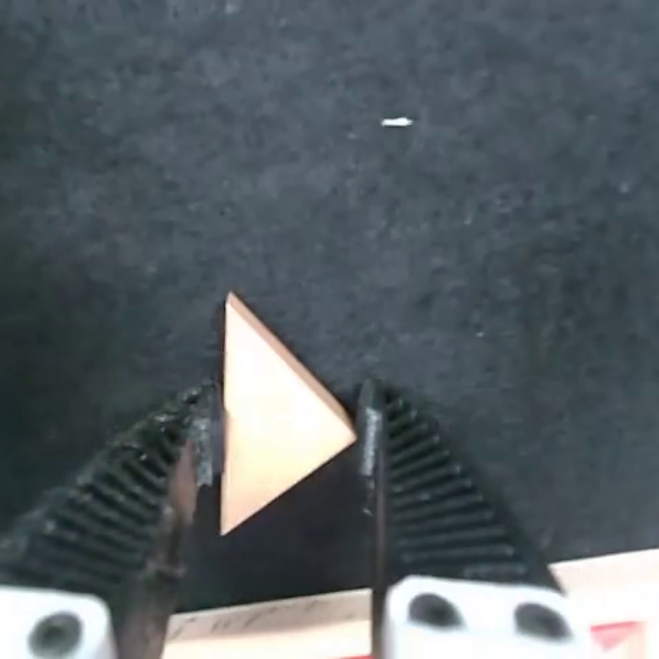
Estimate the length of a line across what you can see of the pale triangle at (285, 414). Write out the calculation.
Real size ≈ 2.6 cm
Endpoints: (224, 413), (348, 416)
Size in the image = √((348 − 224)² + (416 − 413)²) = 124 px
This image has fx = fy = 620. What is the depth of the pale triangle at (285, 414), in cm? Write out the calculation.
Depth = focal length × real size ÷ size in the image = 620 × 2.6 ÷ 124 = 13.0 cm
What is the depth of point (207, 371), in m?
0.131
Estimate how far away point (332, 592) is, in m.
0.152
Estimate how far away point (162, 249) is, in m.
0.121
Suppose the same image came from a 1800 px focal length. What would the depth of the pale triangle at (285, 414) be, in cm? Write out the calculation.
Depth = focal length × real size ÷ size in the image = 1800 × 2.6 ÷ 124 = 37.7 cm
